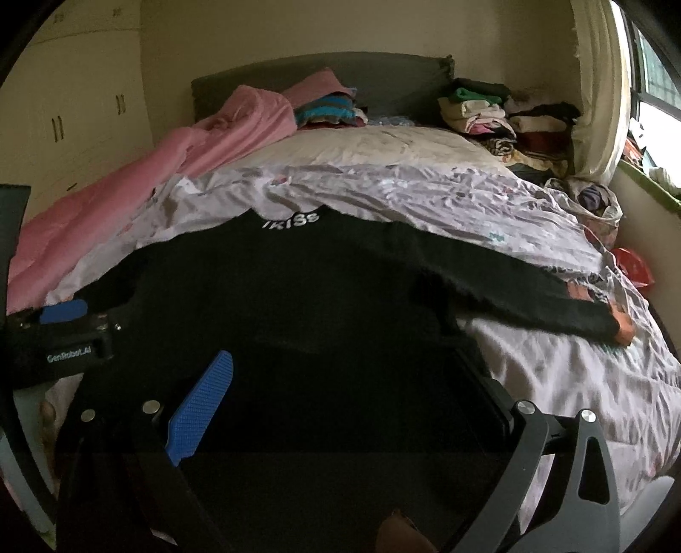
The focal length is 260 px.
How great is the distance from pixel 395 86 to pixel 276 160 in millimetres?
1355

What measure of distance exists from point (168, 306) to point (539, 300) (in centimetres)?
46.0

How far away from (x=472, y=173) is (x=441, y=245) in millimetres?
460

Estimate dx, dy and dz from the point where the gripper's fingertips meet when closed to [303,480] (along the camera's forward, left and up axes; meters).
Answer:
(0.009, 0.025, -0.101)

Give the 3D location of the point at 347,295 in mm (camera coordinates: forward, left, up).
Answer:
(285, -10, -18)

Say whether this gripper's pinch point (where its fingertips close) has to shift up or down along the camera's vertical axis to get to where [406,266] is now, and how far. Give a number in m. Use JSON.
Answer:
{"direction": "up", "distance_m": 0.052}

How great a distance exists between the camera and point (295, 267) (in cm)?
32.4

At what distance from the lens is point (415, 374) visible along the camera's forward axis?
195 millimetres

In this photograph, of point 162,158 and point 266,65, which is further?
point 266,65

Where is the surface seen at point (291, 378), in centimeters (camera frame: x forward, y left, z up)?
(19.9, 3.8, -8.1)

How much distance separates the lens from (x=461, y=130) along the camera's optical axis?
1331mm

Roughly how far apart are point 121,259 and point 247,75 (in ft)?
6.529

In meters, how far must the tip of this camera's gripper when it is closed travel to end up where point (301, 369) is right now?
0.091

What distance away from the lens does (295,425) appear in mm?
170

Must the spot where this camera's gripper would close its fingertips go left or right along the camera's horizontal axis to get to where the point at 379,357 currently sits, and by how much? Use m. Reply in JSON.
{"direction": "right", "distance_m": 0.033}

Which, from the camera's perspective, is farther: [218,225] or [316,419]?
[218,225]

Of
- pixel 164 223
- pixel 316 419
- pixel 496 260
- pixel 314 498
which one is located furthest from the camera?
pixel 164 223

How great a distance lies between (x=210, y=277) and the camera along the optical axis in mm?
312

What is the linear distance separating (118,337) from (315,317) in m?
0.245

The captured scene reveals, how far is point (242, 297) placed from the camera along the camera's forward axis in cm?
28.5

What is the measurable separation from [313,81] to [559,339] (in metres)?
1.960

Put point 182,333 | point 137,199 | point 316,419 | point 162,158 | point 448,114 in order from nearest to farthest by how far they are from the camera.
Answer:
point 316,419 < point 182,333 < point 137,199 < point 162,158 < point 448,114

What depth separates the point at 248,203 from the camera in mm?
506

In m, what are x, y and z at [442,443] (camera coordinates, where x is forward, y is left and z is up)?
(0.151, -0.075, -0.119)

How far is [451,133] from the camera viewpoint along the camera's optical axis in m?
1.327

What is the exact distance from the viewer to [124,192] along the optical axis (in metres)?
0.527

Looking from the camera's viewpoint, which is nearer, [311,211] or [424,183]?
[311,211]
